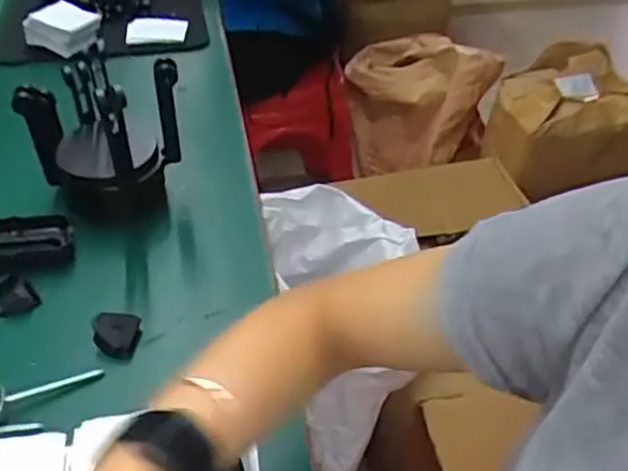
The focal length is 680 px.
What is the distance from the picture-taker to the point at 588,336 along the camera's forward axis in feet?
0.89

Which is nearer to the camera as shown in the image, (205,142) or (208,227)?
(208,227)

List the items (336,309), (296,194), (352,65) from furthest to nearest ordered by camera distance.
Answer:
(352,65)
(296,194)
(336,309)

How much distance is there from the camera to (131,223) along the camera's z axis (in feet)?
2.17

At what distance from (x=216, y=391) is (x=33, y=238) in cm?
36.7

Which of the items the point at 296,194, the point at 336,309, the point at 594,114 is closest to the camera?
the point at 336,309

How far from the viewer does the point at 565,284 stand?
27.4 cm

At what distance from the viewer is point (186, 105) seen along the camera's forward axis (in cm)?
83.6

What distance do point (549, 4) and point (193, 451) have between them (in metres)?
2.28

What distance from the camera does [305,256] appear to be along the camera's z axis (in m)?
1.16

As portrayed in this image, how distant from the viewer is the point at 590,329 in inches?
10.61

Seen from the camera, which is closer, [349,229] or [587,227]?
[587,227]

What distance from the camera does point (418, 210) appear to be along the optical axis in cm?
130.2

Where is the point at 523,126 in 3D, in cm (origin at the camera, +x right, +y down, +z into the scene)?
(38.3, -19.9, 123.7)

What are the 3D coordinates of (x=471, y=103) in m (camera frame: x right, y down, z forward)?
(0.330, -0.277, 1.416)

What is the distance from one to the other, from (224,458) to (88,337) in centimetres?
26.8

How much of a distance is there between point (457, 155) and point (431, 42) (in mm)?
259

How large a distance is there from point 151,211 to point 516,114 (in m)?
0.82

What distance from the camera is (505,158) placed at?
126.7 cm

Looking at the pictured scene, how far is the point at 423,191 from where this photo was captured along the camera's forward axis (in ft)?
4.20

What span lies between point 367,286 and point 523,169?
37.55 inches

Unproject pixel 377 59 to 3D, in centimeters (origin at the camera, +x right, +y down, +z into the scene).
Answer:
(14.2, -39.6, 151.6)

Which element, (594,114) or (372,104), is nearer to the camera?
(594,114)
